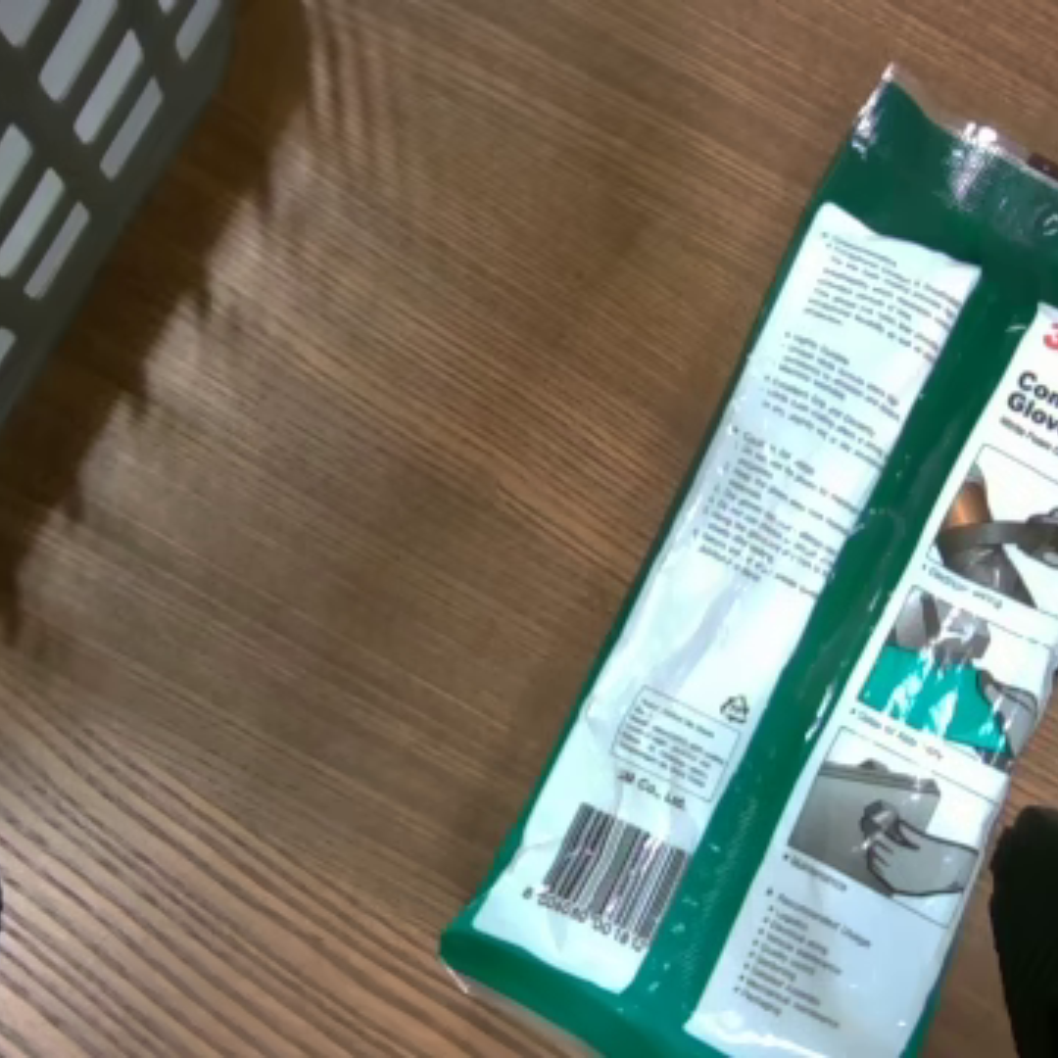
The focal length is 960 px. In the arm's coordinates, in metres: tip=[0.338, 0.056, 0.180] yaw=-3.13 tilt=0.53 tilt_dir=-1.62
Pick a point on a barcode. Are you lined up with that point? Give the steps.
Barcode: at (615, 877)
Going straight down, the gripper lands at: (472, 691)
Offset right in the image ≈ 0.040 m
Offset up in the image ≈ -0.050 m
Image right, in the arm's axes = (cos(yaw), sin(yaw)) = (cos(-3.13), sin(-3.13)) = (-1.000, -0.012)
Image up, in the arm's axes = (-sin(yaw), cos(yaw)) = (0.012, -1.000)
Move = offset right × image right + offset up × image up = 0.040 × (-1.000, -0.012) + (-0.050) × (0.012, -1.000) = (-0.041, 0.050) m
New position = tip + move = (0.338, 0.056) + (-0.041, 0.050) = (0.297, 0.106) m
Distance to move = √((-0.041)² + 0.050²) = 0.065 m
Lined up (within 0.02 m)? 0.065 ≥ 0.02, so no
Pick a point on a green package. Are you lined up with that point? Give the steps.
Green package: at (712, 912)
Going straight down, the gripper lands at: (472, 691)
Offset right in the image ≈ 0.068 m
Offset up in the image ≈ -0.061 m
Image right, in the arm's axes = (cos(yaw), sin(yaw)) = (cos(-3.13), sin(-3.13)) = (-1.000, -0.012)
Image up, in the arm's axes = (-sin(yaw), cos(yaw)) = (0.012, -1.000)
Move = offset right × image right + offset up × image up = 0.068 × (-1.000, -0.012) + (-0.061) × (0.012, -1.000) = (-0.069, 0.060) m
New position = tip + move = (0.338, 0.056) + (-0.069, 0.060) = (0.269, 0.116) m
Distance to move = √((-0.069)² + 0.060²) = 0.091 m
Lined up (within 0.02 m)? 0.091 ≥ 0.02, so no
